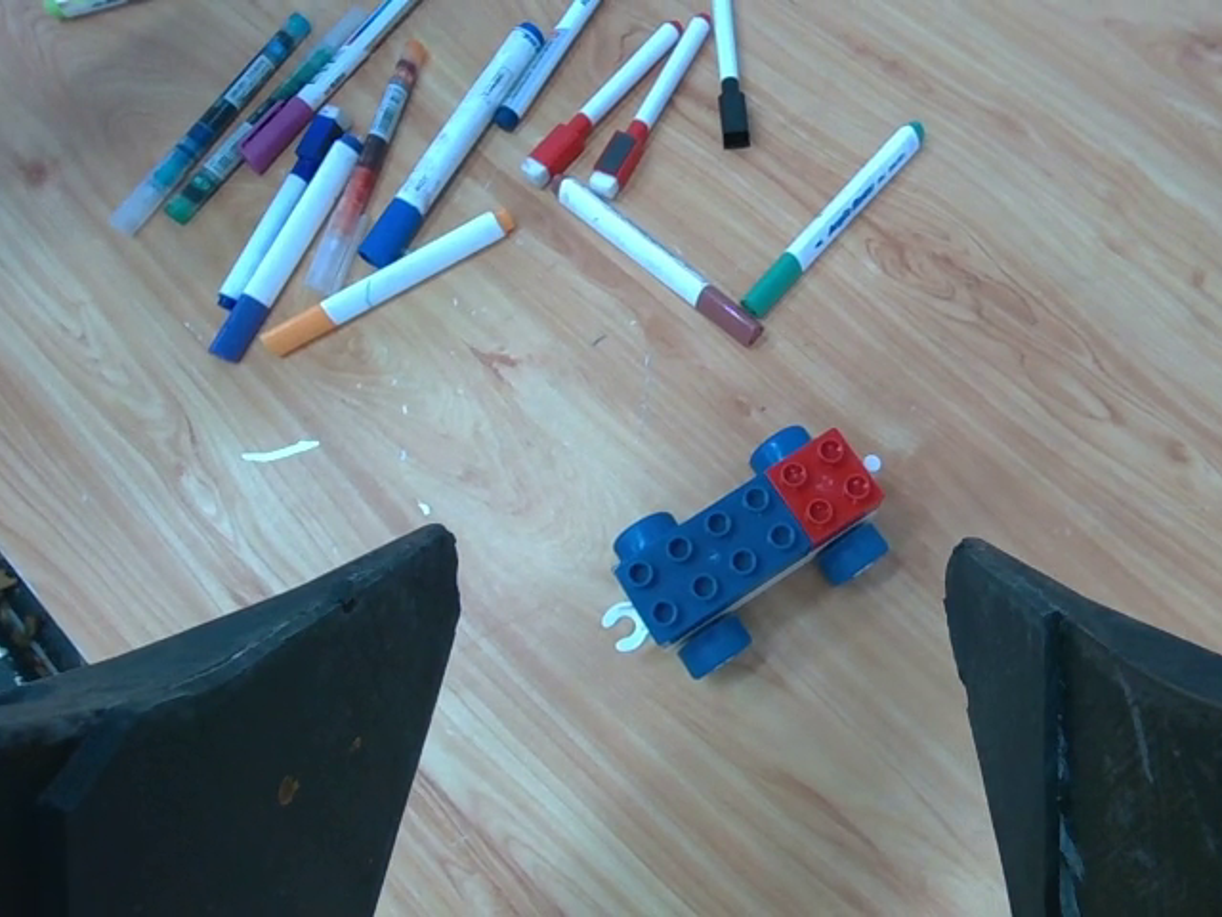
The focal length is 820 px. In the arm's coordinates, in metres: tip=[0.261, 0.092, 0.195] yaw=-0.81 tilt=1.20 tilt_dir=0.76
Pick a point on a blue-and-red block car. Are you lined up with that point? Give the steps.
Blue-and-red block car: pixel (789, 520)
Going straight down, the gripper lands at: (719, 641)
Error right in the picture ≈ 0.025 m
Error up in the picture ≈ 0.040 m
Picture right, in the arm's axes = (cos(yaw), sin(yaw)) = (cos(-0.81), sin(-0.81)) = (0.689, -0.724)
Picture up, in the arm's axes = (-sin(yaw), cos(yaw)) = (0.724, 0.689)
Move = error right × picture right + error up × picture up = 0.025 × (0.689, -0.724) + 0.040 × (0.724, 0.689) = (0.046, 0.009) m
New position = tip + move = (0.261, 0.092) + (0.046, 0.009) = (0.307, 0.101) m
Length of the move = √(0.046² + 0.009²) = 0.047 m
Lined up (within 0.02 m)? 0.047 ≥ 0.02, so no
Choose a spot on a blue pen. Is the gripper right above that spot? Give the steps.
Blue pen: pixel (214, 123)
Going straight down, the gripper lands at: (719, 641)
Error right in the picture ≈ -0.251 m
Error up in the picture ≈ 0.251 m
Picture right, in the arm's axes = (cos(yaw), sin(yaw)) = (cos(-0.81), sin(-0.81)) = (0.689, -0.724)
Picture up, in the arm's axes = (-sin(yaw), cos(yaw)) = (0.724, 0.689)
Move = error right × picture right + error up × picture up = -0.251 × (0.689, -0.724) + 0.251 × (0.724, 0.689) = (0.009, 0.355) m
New position = tip + move = (0.261, 0.092) + (0.009, 0.355) = (0.270, 0.447) m
Length of the move = √(0.009² + 0.355²) = 0.355 m
Lined up (within 0.02 m)? 0.355 ≥ 0.02, so no
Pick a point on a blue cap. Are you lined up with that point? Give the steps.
Blue cap: pixel (400, 220)
Going straight down, the gripper lands at: (719, 641)
Error right in the picture ≈ -0.147 m
Error up in the picture ≈ 0.188 m
Picture right, in the arm's axes = (cos(yaw), sin(yaw)) = (cos(-0.81), sin(-0.81)) = (0.689, -0.724)
Picture up, in the arm's axes = (-sin(yaw), cos(yaw)) = (0.724, 0.689)
Move = error right × picture right + error up × picture up = -0.147 × (0.689, -0.724) + 0.188 × (0.724, 0.689) = (0.035, 0.236) m
New position = tip + move = (0.261, 0.092) + (0.035, 0.236) = (0.296, 0.328) m
Length of the move = √(0.035² + 0.236²) = 0.239 m
Lined up (within 0.02 m)? 0.239 ≥ 0.02, so no
